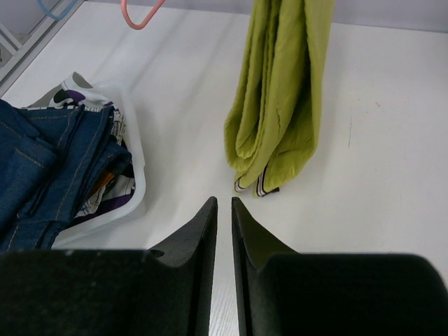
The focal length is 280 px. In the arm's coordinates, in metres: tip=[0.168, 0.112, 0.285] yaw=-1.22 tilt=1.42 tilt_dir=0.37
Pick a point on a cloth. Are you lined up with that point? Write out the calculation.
Cloth: at (66, 143)
Where the gripper would land if lowered straight down: (257, 279)
Error right in the image: about -0.215 m
Error up in the image: about 0.137 m
Image right, in the arm's axes = (cos(yaw), sin(yaw)) = (cos(-1.22), sin(-1.22)) = (0.344, -0.939)
Image up, in the arm's axes = (-sin(yaw), cos(yaw)) = (0.939, 0.344)
Move = error right * image right + error up * image up = -0.215 * (0.344, -0.939) + 0.137 * (0.939, 0.344) = (0.055, 0.249) m
Target = tip + move = (0.168, 0.112) + (0.055, 0.249) = (0.223, 0.361) m
Distance to move = sqrt(0.055^2 + 0.249^2) = 0.255 m
Lined up (within 0.02 m)? 0.255 >= 0.02, so no
